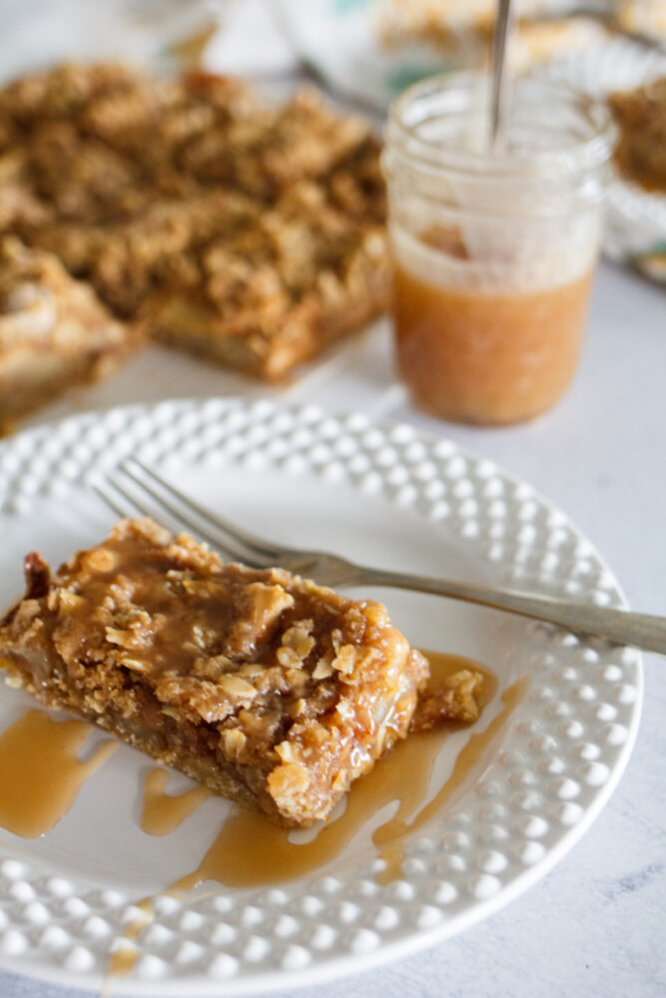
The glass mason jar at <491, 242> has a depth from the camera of 47 centimetres.
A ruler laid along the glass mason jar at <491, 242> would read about 11 centimetres.
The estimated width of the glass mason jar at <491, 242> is 6 centimetres.
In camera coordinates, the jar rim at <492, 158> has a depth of 46 centimetres.
